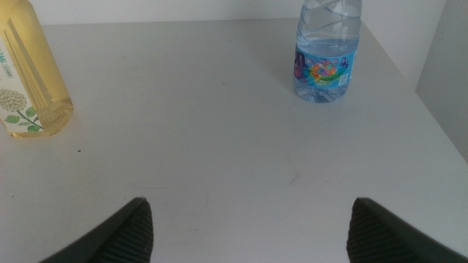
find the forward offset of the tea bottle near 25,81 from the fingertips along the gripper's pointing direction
21.1 cm

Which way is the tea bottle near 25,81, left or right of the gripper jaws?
left

